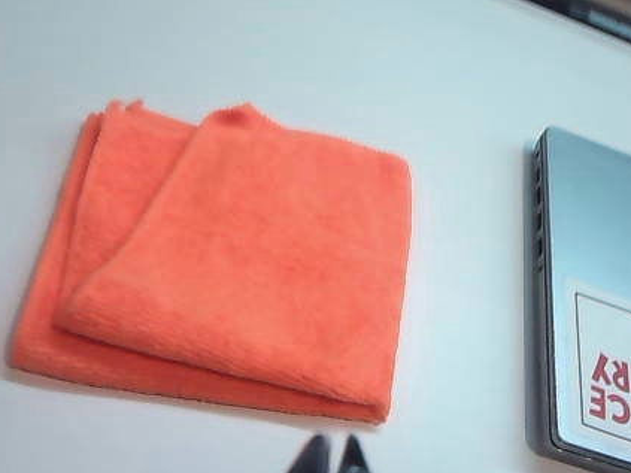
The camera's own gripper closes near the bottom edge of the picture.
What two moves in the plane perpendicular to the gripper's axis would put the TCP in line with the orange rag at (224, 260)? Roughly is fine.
Move 0.07 m left and 0.10 m down.

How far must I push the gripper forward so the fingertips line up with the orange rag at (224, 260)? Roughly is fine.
Looks like 0.19 m.

